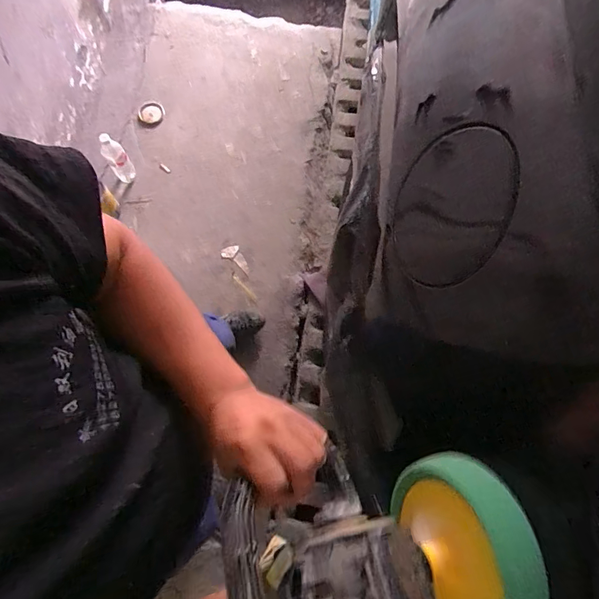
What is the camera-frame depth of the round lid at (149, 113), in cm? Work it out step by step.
Edge pixels: (137, 113), (165, 113)
True span across the line of sight ≈ 11.0 cm
Span in the image = 165 - 137 = 28 px
Focal length ≈ 400 px
Distance from the camera = focal length * true span / span in the image = 400 * 11.0 / 28 = 157.1 cm
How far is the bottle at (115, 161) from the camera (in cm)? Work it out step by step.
Edge pixels: (101, 133), (132, 182)
True span across the line of sight ≈ 20.9 cm
Span in the image = sqrt((132 - 101)^2 + (182 - 133)^2) = 58 px
Distance from the camera = focal length * true span / span in the image = 400 * 20.9 / 58 = 144.1 cm
